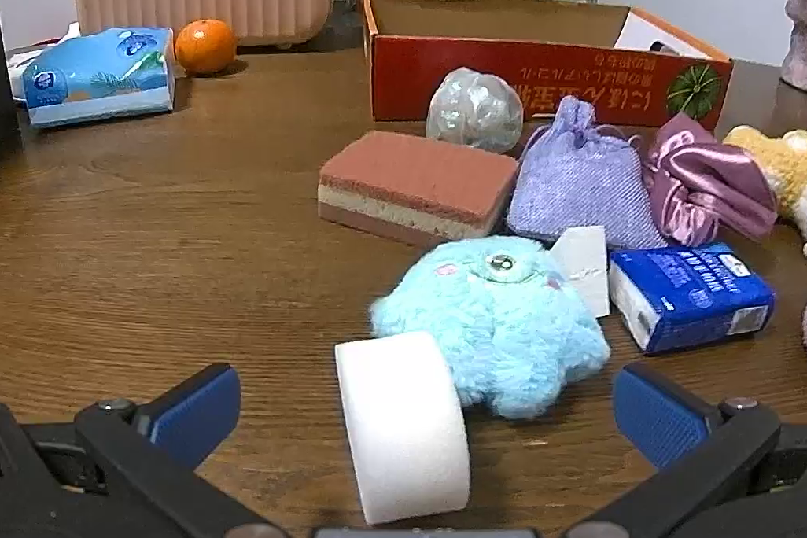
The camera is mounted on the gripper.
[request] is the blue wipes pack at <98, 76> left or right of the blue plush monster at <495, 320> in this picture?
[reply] Left.
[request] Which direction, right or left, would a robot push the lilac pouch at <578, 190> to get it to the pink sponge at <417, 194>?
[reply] Left.
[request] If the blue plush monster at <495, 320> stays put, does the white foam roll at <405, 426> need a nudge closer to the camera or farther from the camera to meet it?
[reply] Farther.
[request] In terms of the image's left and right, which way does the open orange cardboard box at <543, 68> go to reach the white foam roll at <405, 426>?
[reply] Left.
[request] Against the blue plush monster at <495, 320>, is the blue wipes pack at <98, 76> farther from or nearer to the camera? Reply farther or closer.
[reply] Farther.
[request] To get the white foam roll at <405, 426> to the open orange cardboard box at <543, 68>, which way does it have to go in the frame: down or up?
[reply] Up.
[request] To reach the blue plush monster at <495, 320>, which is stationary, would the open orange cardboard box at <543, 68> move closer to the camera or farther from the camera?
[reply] Closer.
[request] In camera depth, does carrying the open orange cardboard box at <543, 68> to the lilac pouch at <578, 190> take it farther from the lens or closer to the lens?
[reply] Closer.
